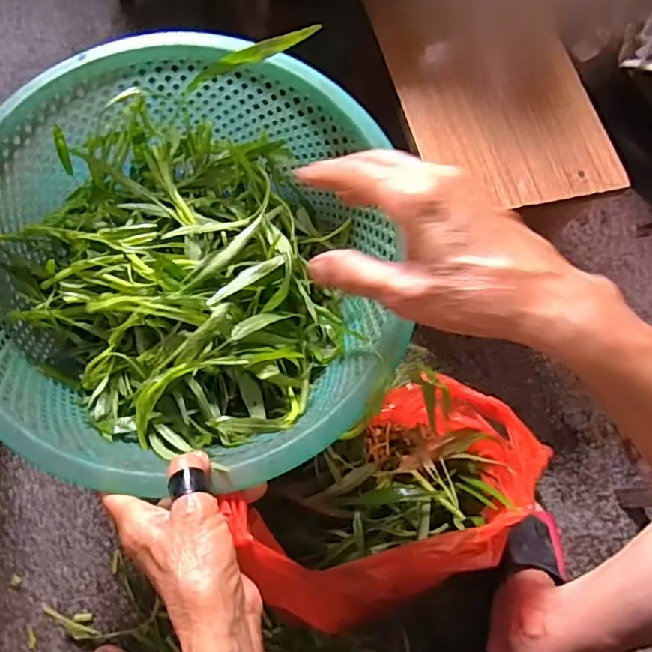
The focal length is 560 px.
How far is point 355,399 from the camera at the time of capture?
1.250 feet

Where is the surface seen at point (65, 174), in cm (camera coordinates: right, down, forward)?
(-23.1, -13.4, 46.7)

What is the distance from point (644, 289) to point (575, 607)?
1.642 feet

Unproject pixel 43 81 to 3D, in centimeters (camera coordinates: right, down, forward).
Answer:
(-22.2, -19.2, 41.5)

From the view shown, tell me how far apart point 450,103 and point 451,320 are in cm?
41.9

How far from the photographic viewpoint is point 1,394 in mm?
362

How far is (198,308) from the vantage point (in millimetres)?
431

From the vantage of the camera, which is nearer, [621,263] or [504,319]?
[504,319]

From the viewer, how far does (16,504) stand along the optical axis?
1.956 ft

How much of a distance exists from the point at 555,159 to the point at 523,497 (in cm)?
33.8

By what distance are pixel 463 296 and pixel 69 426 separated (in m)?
0.299

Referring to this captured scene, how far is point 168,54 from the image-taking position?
44.1 cm

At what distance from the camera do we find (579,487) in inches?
28.49

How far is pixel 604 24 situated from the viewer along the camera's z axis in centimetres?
82.3

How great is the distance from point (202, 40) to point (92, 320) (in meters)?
0.245

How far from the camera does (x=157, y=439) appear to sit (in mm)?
428

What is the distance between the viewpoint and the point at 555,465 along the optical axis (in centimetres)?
73.2

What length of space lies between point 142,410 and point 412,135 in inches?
15.02

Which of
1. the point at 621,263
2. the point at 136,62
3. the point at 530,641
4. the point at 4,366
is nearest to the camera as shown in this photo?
the point at 4,366

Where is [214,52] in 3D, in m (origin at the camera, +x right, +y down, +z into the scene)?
(-0.091, -0.219, 0.442)

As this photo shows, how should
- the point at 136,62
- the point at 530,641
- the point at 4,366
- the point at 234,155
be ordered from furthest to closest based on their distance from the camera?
1. the point at 530,641
2. the point at 234,155
3. the point at 136,62
4. the point at 4,366

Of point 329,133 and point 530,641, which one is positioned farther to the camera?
point 530,641
